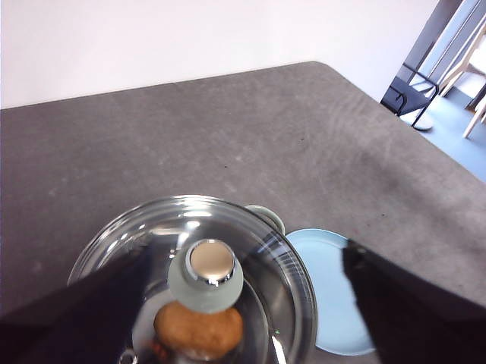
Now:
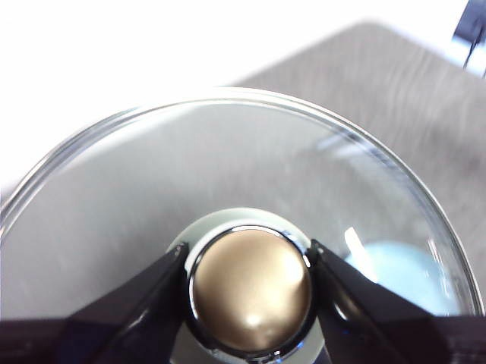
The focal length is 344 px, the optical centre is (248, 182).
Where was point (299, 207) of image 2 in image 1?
[245, 192]
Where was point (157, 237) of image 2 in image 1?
[100, 195]
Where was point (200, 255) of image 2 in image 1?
moved
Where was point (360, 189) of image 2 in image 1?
[300, 186]
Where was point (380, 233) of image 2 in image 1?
[315, 223]
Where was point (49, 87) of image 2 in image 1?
[18, 25]
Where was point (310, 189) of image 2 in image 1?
[257, 180]
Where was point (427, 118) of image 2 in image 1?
[359, 144]
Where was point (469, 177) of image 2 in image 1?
[389, 194]
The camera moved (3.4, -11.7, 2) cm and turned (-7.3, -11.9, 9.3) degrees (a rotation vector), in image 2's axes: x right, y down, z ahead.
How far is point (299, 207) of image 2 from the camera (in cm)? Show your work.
Same point in image 1: (245, 192)
Lens distortion: small
Without the rotation = (245, 192) rotated by (7.3, 11.9, -9.3) degrees = (315, 142)
Disparity in y = 142 − 207 = -65 px
Pixels from centre = 142 − 182 = -40 px
Depth = (focal length × move down − pixels from centre × move ahead) / disparity = (344 × (-11.7) − (-40) × 2) / (-65) = (-4024.8 − (-80)) / (-65) = -3944.8 / (-65) = 60.7 cm
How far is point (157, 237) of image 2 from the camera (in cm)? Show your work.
Same point in image 1: (100, 195)
Lens distortion: small
Without the rotation = (100, 195) rotated by (7.3, 11.9, -9.3) degrees = (179, 168)
Disparity in y = 168 − 237 = -69 px
Pixels from centre = 168 − 182 = -14 px
Depth = (focal length × move down − pixels from centre × move ahead) / disparity = (344 × (-11.7) − (-14) × 2) / (-69) = (-4024.8 − (-28)) / (-69) = -3996.8 / (-69) = 57.9 cm
